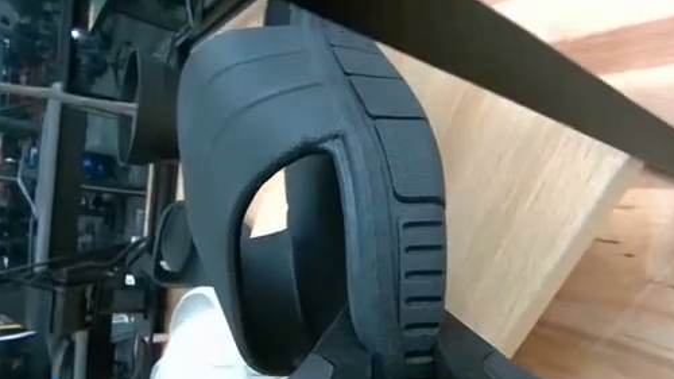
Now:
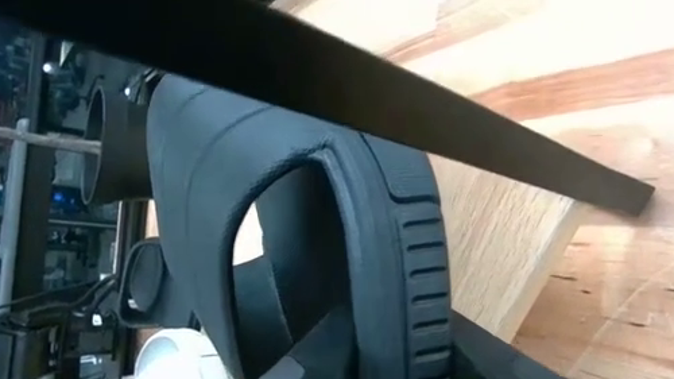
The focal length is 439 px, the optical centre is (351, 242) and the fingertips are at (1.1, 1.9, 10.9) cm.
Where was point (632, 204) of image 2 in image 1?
out of view
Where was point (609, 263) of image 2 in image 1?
[657, 227]
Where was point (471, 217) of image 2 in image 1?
[519, 173]
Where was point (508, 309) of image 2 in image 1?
[548, 271]
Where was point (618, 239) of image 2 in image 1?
[668, 202]
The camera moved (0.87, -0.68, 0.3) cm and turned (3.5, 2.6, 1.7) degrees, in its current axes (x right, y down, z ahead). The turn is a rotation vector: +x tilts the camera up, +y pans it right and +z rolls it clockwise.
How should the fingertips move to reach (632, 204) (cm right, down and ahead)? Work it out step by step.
Same point in image 1: out of view, so can't triangulate
Estimated depth: about 14.3 cm
Right of the camera: about 9.3 cm
Down from the camera: about -1.3 cm
Offset = (right, down, depth) - fingertips = (9.3, -1.3, 14.3) - (1.1, 1.9, 10.9) = (8.2, -3.2, 3.4) cm
Is that point where the fingertips would close? no
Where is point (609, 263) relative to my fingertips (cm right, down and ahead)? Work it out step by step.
Same point in image 1: (657, 227)
Lens distortion: small
With the camera's turn undone = (657, 227) rotated by (-3.5, -2.6, -1.7) degrees = (628, 245)
Shift in x = 628 - 609 = 19 px
Pixels from centre = 628 - 351 = 277 px
Depth = (focal length * move right - pixels from centre * move ahead) / shift = (439 * 0.87 - 277 * 0.3) / 19 = (381.93 - 83.1) / 19 = 298.83 / 19 = 15.7 cm
Right of the camera = (x - centre x) * depth / focal length = (609 - 351) * 15.7 / 439 = 9.2 cm
Down from the camera = (y - centre y) * depth / focal length = (263 - 242) * 15.7 / 439 = 0.8 cm
Offset = (right, down, depth) - fingertips = (9.2, 0.8, 15.7) - (1.1, 1.9, 10.9) = (8.1, -1.1, 4.8) cm
Is that point where the fingertips would close? no
